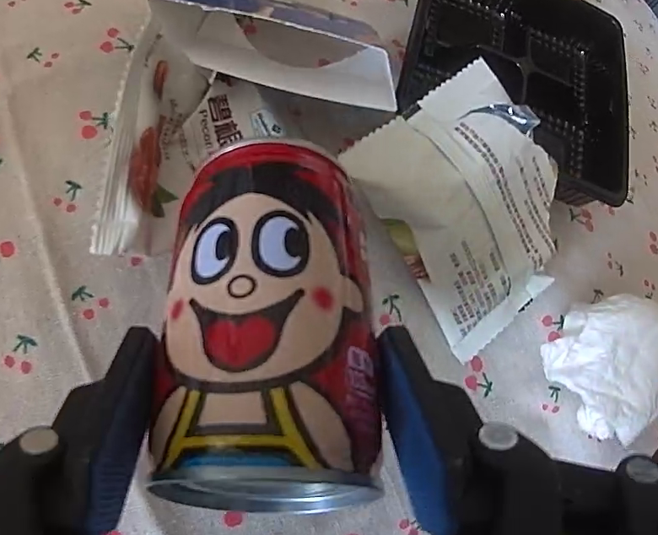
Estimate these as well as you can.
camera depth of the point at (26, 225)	15.9 centimetres.
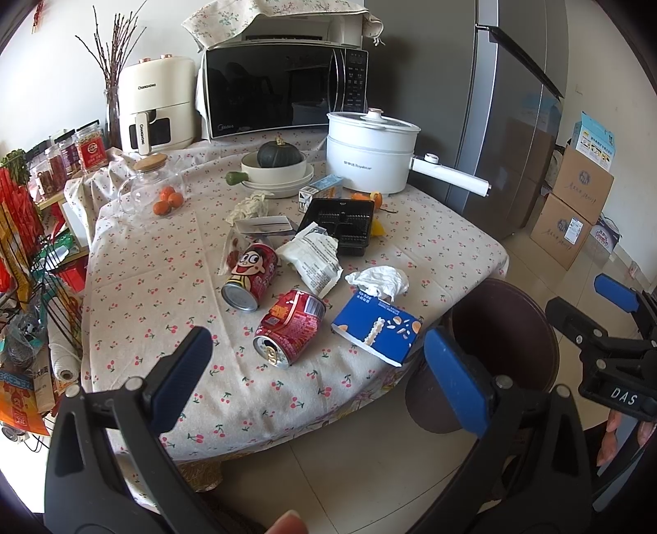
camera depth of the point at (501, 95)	41.9 centimetres.
